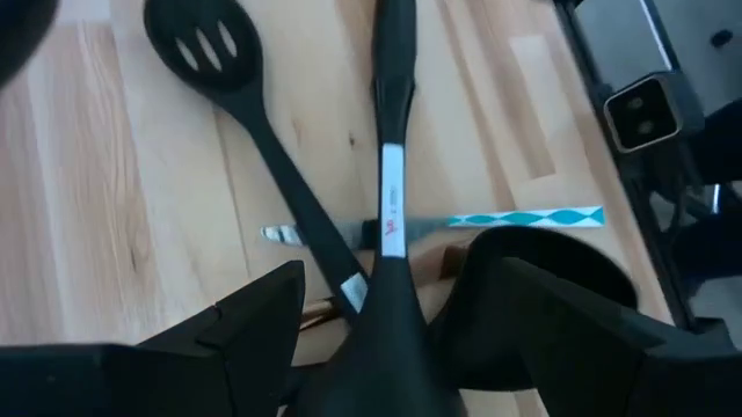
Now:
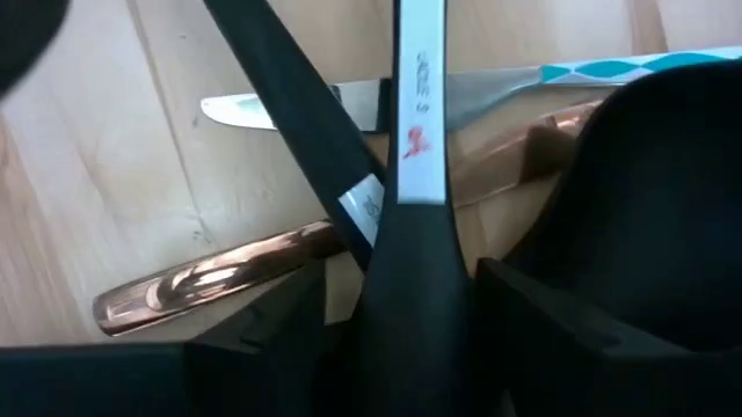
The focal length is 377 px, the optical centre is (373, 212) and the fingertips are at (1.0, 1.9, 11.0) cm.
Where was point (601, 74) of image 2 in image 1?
[478, 222]
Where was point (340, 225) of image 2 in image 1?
[340, 300]
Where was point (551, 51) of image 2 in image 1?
[452, 209]
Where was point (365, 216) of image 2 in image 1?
[355, 296]
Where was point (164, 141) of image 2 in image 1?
[237, 251]
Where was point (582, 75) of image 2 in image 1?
[468, 222]
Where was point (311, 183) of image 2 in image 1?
[323, 275]
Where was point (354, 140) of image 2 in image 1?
[347, 253]
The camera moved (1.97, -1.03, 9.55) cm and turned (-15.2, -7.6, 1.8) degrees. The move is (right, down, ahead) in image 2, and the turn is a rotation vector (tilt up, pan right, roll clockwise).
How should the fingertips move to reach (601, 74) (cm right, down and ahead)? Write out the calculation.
Same point in image 1: (478, 222)
Lens distortion: small
Corrected for the turn = (478, 222) rotated by (15.2, 7.6, -1.8) degrees = (537, 114)
Parallax in x = 537 - 601 = -64 px
Pixels from centre = 537 - 373 = 164 px
Depth = (focal length * move right - pixels from centre * move ahead) / parallax = (377 * 1.97 - 164 * 9.55) / (-64) = (742.69 - 1566.2) / (-64) = -823.51 / (-64) = 12.9 cm
Right of the camera = (x - centre x) * depth / focal length = (601 - 373) * 12.9 / 377 = 7.8 cm
Down from the camera = (y - centre y) * depth / focal length = (74 - 212) * 12.9 / 377 = -4.7 cm
Offset = (right, down, depth) - fingertips = (7.8, -4.7, 12.9) - (1.0, 1.9, 11.0) = (6.8, -6.6, 1.9) cm
Would the fingertips close on that exact spot? no
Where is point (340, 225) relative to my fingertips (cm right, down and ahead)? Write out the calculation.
Same point in image 1: (340, 300)
Lens distortion: small
Corrected for the turn = (340, 300) rotated by (15.2, 7.6, -1.8) degrees = (392, 198)
Parallax in x = 392 - 340 = 52 px
Pixels from centre = 392 - 373 = 19 px
Depth = (focal length * move right - pixels from centre * move ahead) / parallax = (377 * 1.97 - 19 * 9.55) / 52 = (742.69 - 181.45) / 52 = 561.24 / 52 = 10.8 cm
Right of the camera = (x - centre x) * depth / focal length = (340 - 373) * 10.8 / 377 = -0.9 cm
Down from the camera = (y - centre y) * depth / focal length = (225 - 212) * 10.8 / 377 = 0.4 cm
Offset = (right, down, depth) - fingertips = (-0.9, 0.4, 10.8) - (1.0, 1.9, 11.0) = (-1.9, -1.5, -0.2) cm
Would the fingertips close on that exact spot? maybe
